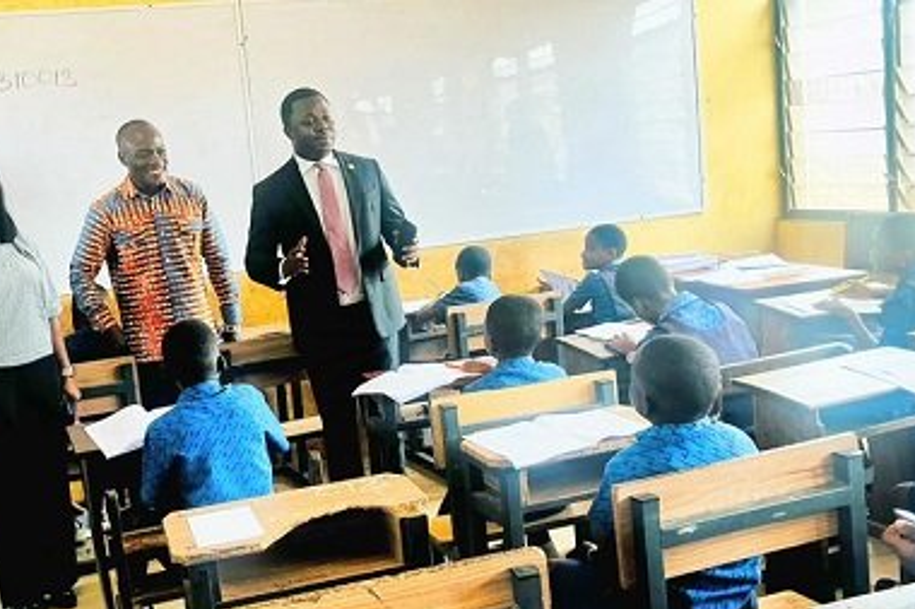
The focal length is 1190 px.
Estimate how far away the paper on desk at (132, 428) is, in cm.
316.3
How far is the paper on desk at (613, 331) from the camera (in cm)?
410.5
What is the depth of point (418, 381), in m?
3.561
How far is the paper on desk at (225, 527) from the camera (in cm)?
231.8
